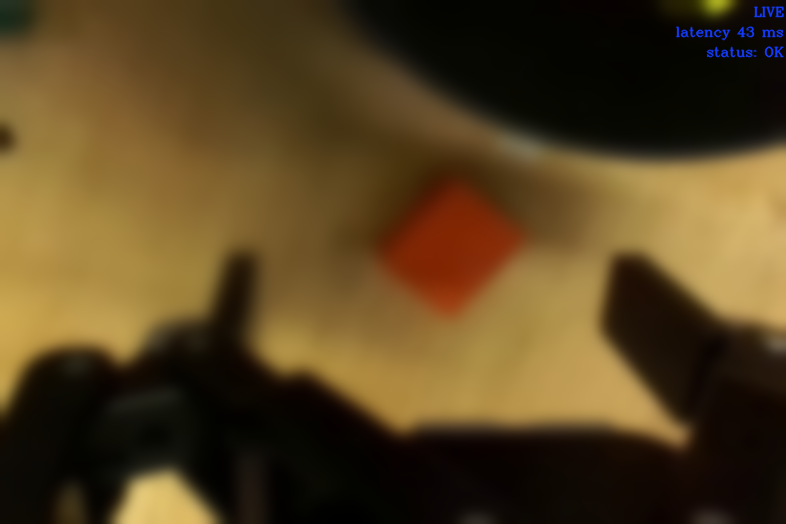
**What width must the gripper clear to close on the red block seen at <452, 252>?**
1.2 inches.

